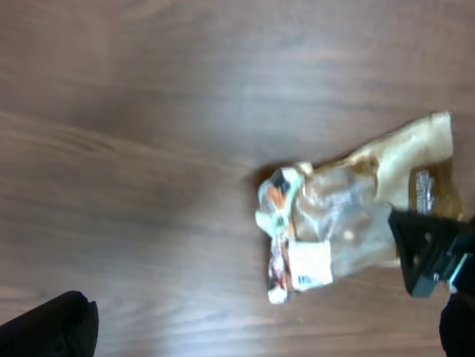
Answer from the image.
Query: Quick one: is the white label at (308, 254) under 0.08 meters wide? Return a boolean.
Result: true
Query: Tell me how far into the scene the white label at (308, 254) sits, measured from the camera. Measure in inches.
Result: 12.8 inches
